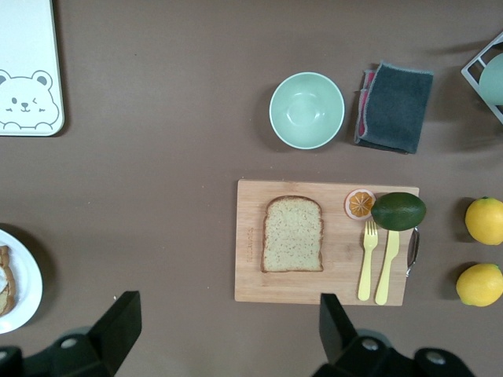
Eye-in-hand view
(1) To make more packing room between the gripper and the orange citrus slice at (358, 202), which direction should the orange citrus slice at (358, 202) be pushed, as seen from the camera, left or right?
(A) right (B) left
Solution: (A)
(2) From which side should air be blown at the orange citrus slice at (358, 202) to move it toward the photo's middle, right or left?
(A) right (B) left
Solution: (A)
